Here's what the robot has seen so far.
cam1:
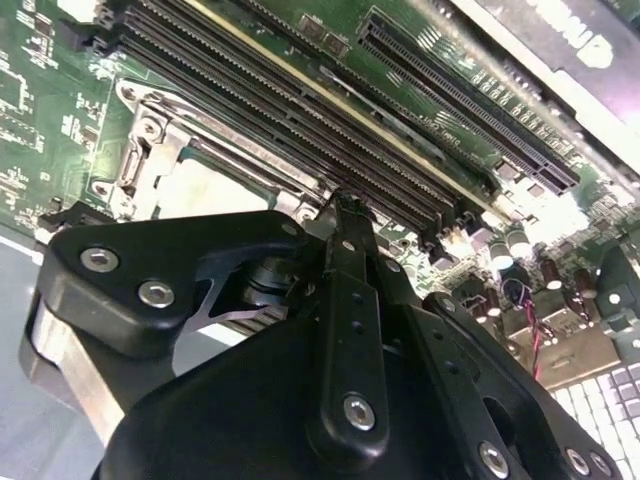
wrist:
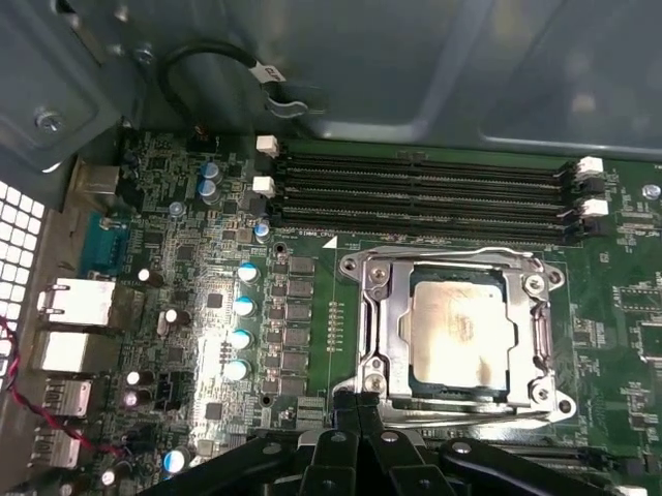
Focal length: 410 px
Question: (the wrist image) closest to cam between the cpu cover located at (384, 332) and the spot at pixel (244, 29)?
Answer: The spot at pixel (244, 29).

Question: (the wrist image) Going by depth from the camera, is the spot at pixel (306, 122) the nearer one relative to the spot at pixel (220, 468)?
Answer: No.

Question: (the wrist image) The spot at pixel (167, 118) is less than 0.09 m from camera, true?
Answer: No.

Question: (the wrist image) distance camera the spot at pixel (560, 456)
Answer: 0.167 m.

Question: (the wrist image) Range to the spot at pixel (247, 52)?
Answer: 0.154 m.

